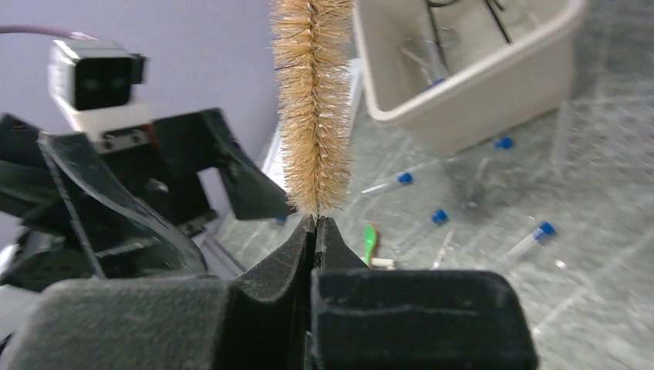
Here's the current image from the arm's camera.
Q1. What's the 3D distance the bristles located at (313, 107) to the spot at pixel (22, 52)?
A1. Estimated: 0.624 meters.

Q2. I'd like the distance from the camera to the bristles located at (313, 107).
A2. Looks like 0.116 meters.

Q3. Is it the spot at pixel (227, 87) or the spot at pixel (238, 185) that's closer to the camera?
A3. the spot at pixel (238, 185)

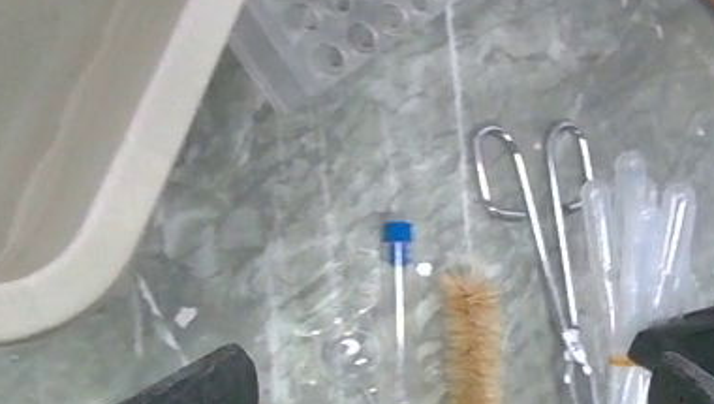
Q4. What's the 3D distance the spot at pixel (279, 200) to the spot at pixel (346, 53)?
A4. Estimated: 0.072 meters.

Q5. I'd like the distance from the camera to the spot at pixel (279, 200).
A5. Looks like 0.355 meters.

Q6. Is it the spot at pixel (583, 102) or the spot at pixel (346, 53) that's closer to the camera?
A6. the spot at pixel (346, 53)

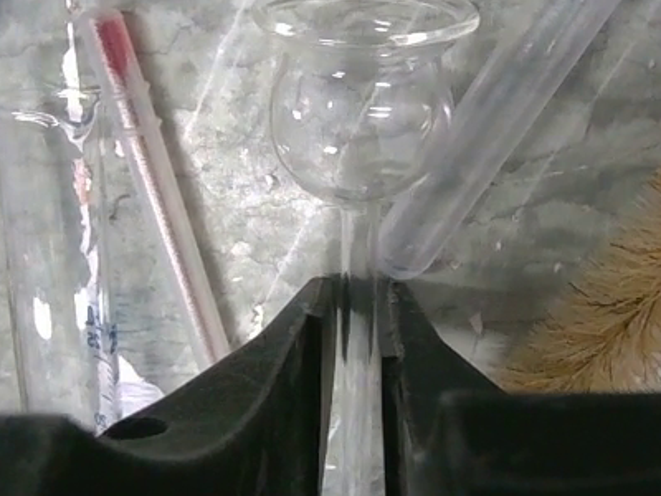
Q7. What's the 3D distance the spot at pixel (442, 285) to the graduated tube located at (52, 267)?
A7. Estimated: 0.087 meters.

Q8. I'd like the distance from the camera to the graduated tube located at (52, 267).
A8. Looks like 0.165 meters.

